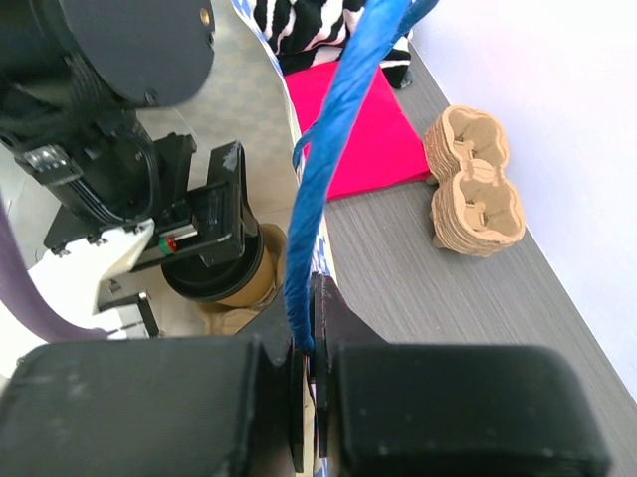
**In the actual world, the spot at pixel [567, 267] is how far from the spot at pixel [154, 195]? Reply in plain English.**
The segment joining the spot at pixel [567, 267] and the spot at pixel [154, 195] has a length of 64.8 cm.

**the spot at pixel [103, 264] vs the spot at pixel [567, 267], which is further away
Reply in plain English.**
Of the spot at pixel [103, 264] and the spot at pixel [567, 267], the more distant from the viewpoint is the spot at pixel [567, 267].

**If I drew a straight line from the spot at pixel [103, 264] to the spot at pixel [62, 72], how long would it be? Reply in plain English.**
The real-world distance between the spot at pixel [103, 264] and the spot at pixel [62, 72] is approximately 8.8 cm.

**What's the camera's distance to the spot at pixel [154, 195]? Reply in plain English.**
The spot at pixel [154, 195] sits 19.5 cm from the camera.

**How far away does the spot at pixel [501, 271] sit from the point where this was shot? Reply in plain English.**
The z-distance from the camera to the spot at pixel [501, 271] is 59.9 cm.

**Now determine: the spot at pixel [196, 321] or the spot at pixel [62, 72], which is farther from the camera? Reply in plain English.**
Given the spot at pixel [196, 321] and the spot at pixel [62, 72], the farther one from the lens is the spot at pixel [196, 321].

